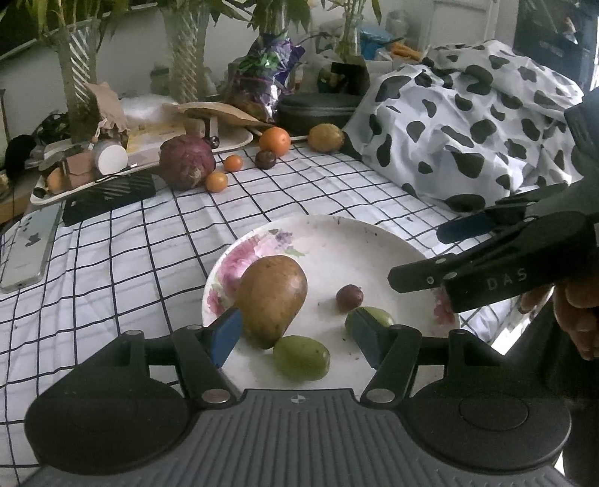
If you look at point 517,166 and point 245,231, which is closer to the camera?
point 245,231

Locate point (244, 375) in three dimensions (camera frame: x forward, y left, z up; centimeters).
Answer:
(16.4, 3.4, -8.1)

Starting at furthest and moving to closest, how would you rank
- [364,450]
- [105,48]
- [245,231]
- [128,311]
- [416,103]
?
1. [105,48]
2. [416,103]
3. [245,231]
4. [128,311]
5. [364,450]

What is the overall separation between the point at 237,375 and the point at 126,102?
54.7 centimetres

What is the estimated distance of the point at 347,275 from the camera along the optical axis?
25.6 centimetres

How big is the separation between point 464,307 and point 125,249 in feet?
1.004

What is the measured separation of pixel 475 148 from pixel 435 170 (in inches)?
5.11

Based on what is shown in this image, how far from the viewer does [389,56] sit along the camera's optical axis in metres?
0.702

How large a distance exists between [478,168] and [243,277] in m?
0.372

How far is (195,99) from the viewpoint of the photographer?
0.488 metres

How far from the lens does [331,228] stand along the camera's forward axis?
27.6 cm

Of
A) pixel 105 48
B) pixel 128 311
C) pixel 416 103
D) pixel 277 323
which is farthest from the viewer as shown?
pixel 105 48

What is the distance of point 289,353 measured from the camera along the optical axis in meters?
0.165

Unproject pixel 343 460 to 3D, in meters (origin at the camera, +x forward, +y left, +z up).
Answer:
(0.040, -0.009, -0.039)

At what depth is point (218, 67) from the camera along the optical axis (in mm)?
867

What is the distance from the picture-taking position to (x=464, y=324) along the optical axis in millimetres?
224

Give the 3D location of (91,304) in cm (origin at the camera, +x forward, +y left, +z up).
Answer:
(20.4, 19.1, -5.2)

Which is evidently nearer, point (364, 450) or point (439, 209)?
point (364, 450)

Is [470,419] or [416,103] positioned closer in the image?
[470,419]

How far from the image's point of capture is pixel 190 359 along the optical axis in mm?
77

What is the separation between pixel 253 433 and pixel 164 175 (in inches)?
13.73

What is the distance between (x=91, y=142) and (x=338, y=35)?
1052mm

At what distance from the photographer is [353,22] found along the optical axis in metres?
0.570
